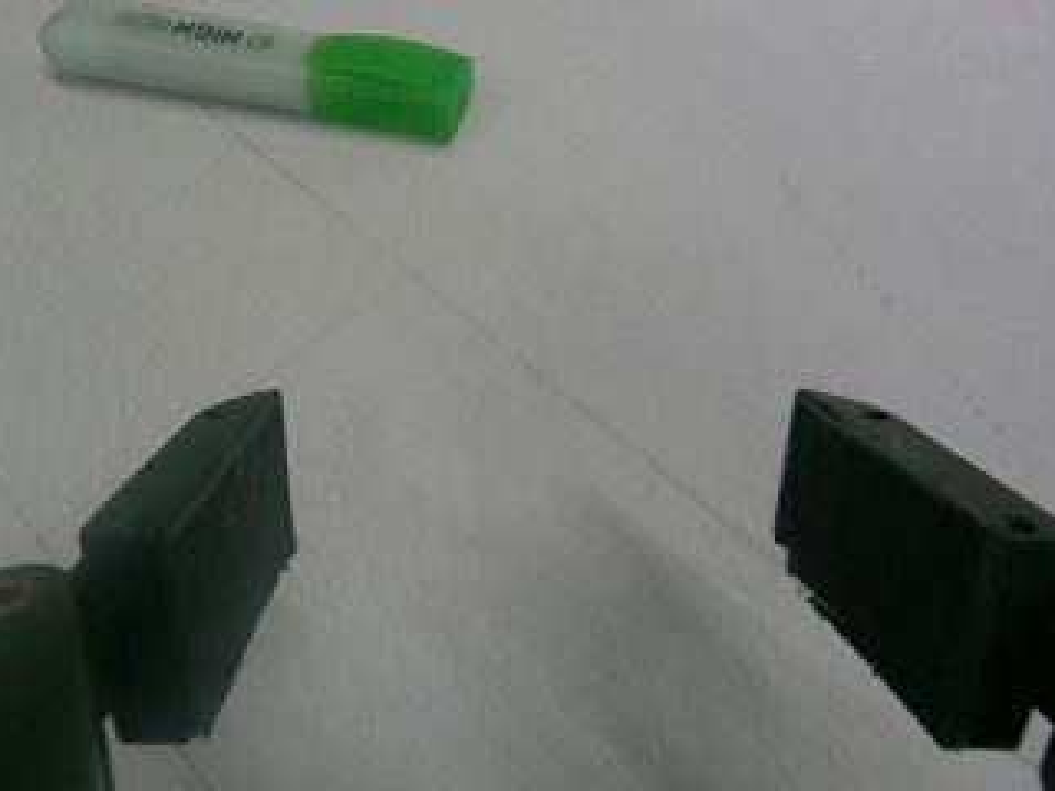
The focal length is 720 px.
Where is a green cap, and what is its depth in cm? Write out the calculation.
Location: (390, 84)
Opposite edges: (312, 69), (471, 98)
Apparent size = √((471 - 312)² + (98 - 69)²) = 162 px
Real size ≈ 4.2 cm
Depth = focal length · real size / apparent size = 720 · 4.2 / 162 = 18.7 cm
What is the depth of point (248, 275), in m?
0.17
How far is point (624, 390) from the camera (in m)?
0.15
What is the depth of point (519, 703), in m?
0.12
